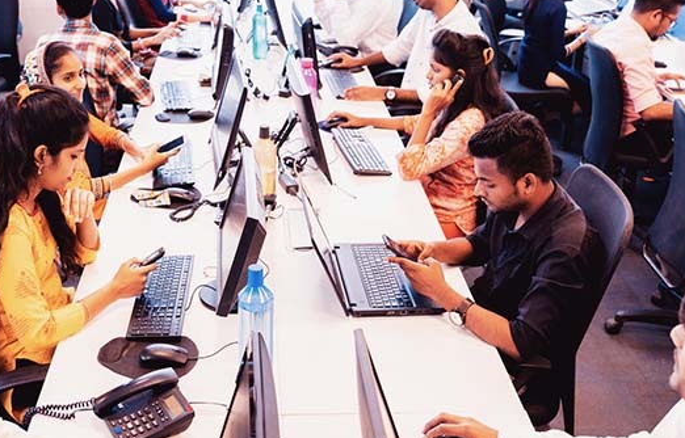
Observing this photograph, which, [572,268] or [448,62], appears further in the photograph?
[448,62]

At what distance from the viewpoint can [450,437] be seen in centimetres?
180

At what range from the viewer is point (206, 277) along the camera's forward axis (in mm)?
2438

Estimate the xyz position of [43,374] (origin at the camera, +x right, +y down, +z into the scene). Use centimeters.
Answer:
(-73, 38, 199)

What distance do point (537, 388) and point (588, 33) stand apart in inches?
140

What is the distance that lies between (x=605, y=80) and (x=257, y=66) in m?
1.84

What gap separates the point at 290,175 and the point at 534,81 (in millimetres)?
2401

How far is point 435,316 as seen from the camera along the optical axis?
7.58ft

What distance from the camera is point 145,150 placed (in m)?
3.40

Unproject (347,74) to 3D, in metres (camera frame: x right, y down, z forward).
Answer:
(0.02, -0.80, 4.63)

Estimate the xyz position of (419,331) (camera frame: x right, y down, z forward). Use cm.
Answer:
(20, 29, 225)

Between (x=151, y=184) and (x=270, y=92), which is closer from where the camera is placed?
(x=151, y=184)

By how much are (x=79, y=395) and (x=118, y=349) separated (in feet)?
0.61

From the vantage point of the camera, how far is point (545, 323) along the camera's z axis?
7.05 ft

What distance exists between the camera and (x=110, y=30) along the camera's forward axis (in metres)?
4.92

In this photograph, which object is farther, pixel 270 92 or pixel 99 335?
pixel 270 92

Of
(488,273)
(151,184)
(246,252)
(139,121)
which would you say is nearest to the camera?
(246,252)

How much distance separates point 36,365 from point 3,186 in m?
0.46

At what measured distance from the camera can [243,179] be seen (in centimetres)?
213

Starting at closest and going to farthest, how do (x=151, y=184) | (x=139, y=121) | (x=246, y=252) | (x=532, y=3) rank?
(x=246, y=252) → (x=151, y=184) → (x=139, y=121) → (x=532, y=3)

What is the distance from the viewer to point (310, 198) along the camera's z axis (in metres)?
3.02

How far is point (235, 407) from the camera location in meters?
1.44

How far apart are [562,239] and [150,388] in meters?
1.11
